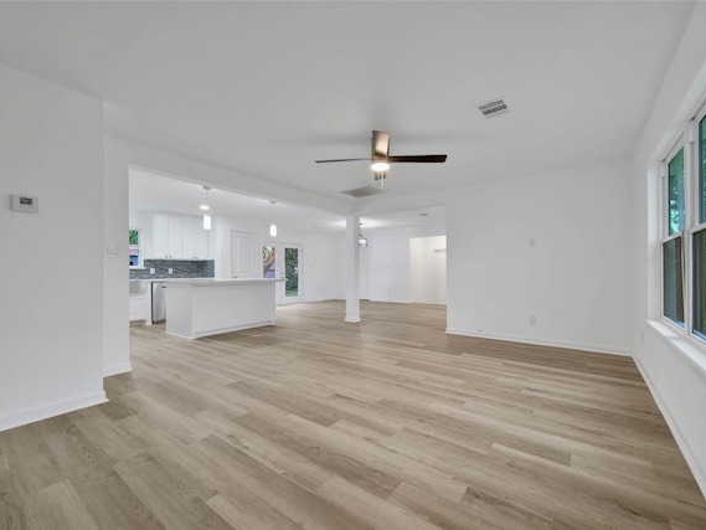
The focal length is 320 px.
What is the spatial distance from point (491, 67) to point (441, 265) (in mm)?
8519

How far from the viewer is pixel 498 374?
3321mm

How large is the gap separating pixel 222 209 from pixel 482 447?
736cm

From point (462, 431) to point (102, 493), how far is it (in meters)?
2.06

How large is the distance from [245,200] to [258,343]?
3.19 m

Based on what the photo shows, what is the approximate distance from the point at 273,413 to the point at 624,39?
3485 mm

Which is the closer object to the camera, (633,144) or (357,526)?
(357,526)

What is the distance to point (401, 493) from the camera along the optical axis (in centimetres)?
157

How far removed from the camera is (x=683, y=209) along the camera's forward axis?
2284 millimetres

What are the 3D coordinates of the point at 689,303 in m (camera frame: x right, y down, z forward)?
(2.33, 0.27, 2.11)

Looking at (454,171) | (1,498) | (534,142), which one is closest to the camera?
(1,498)

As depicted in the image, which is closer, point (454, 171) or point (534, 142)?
point (534, 142)

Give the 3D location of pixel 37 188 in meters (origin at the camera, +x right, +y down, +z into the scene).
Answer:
(-2.37, -0.58, 2.52)

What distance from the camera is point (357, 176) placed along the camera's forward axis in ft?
16.3

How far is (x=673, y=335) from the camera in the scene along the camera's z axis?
7.50 ft

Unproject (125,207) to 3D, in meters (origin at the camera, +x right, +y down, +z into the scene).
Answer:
(-2.53, -0.64, 3.70)

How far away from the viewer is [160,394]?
2952mm

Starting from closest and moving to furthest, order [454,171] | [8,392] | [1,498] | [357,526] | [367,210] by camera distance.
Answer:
[357,526] < [1,498] < [8,392] < [454,171] < [367,210]

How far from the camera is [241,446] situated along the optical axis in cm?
204

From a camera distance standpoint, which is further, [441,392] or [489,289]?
[489,289]

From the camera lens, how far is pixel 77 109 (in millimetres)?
2723

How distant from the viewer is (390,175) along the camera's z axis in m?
4.91

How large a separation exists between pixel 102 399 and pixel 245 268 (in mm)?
6482
